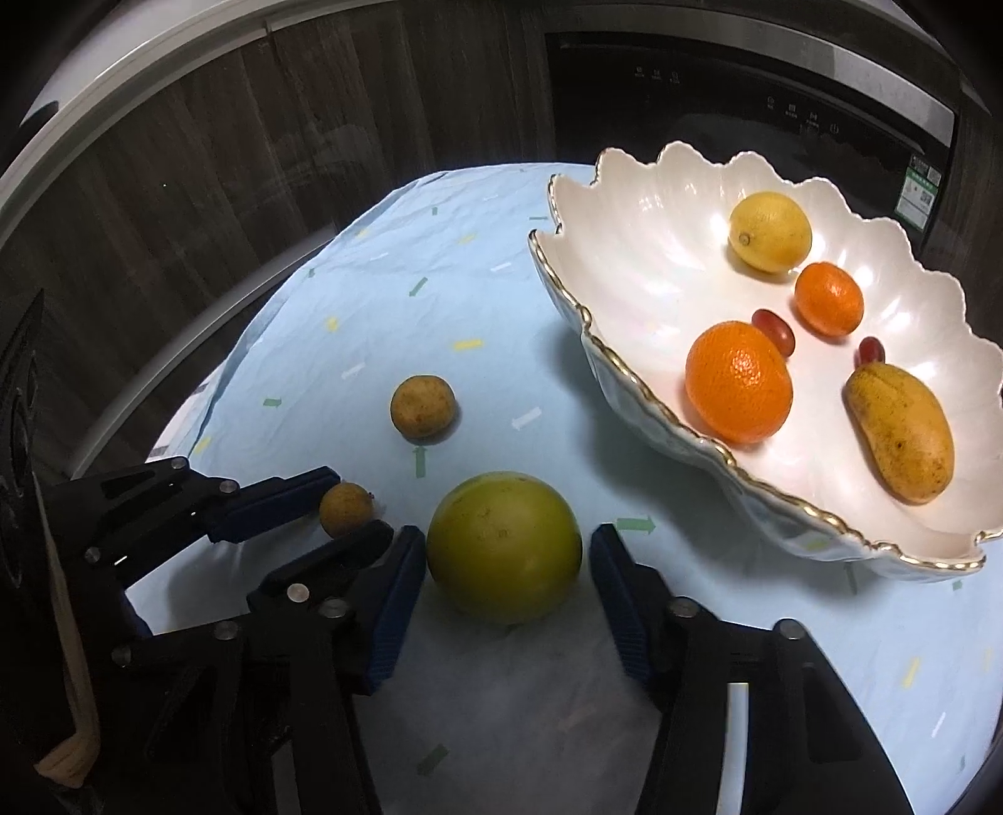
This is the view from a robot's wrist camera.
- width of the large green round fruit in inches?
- 1.7 inches.
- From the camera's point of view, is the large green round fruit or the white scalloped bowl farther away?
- The white scalloped bowl.
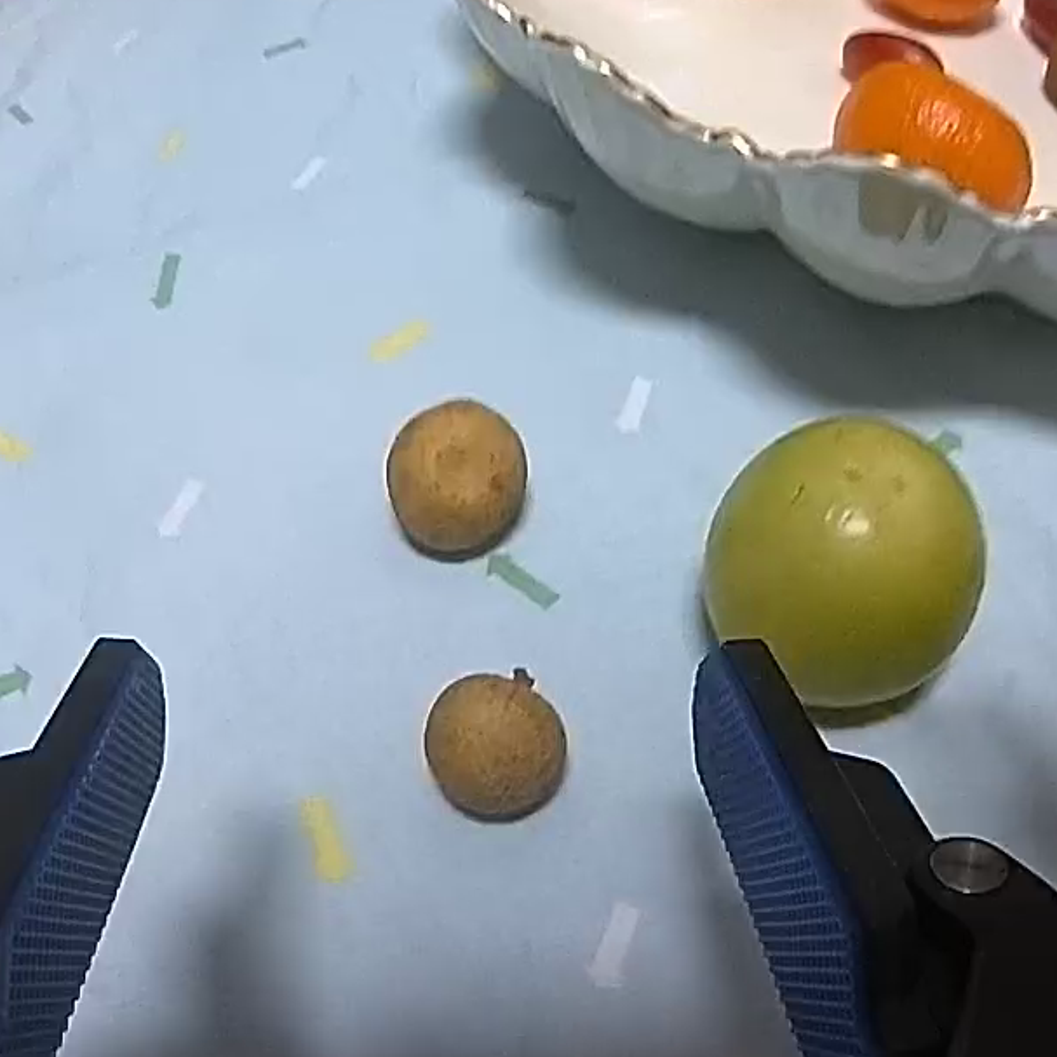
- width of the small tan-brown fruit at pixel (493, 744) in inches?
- 0.9 inches.
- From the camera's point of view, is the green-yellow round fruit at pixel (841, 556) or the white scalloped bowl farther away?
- The white scalloped bowl.
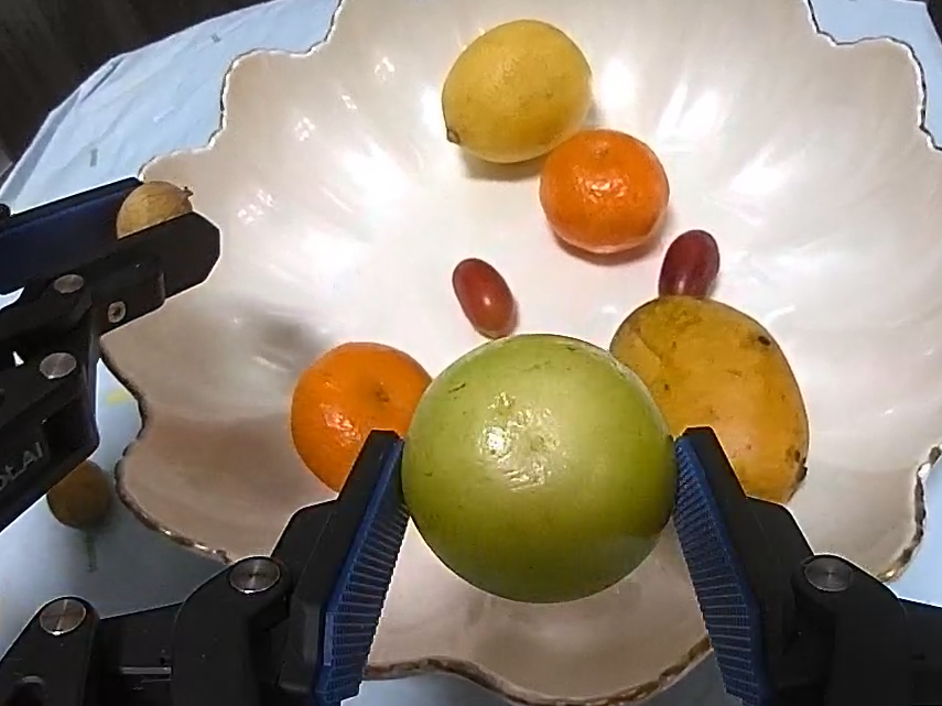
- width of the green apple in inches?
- 1.7 inches.
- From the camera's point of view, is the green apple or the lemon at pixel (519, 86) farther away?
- The lemon.
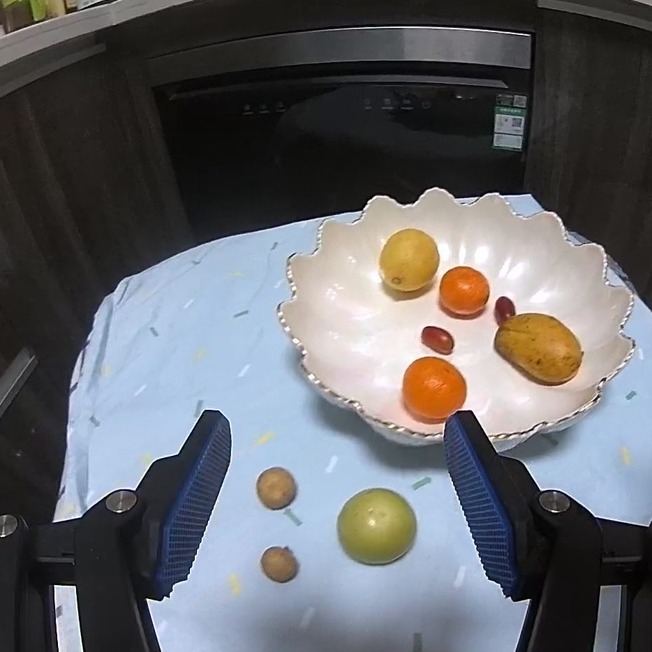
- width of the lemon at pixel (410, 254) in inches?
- 2.1 inches.
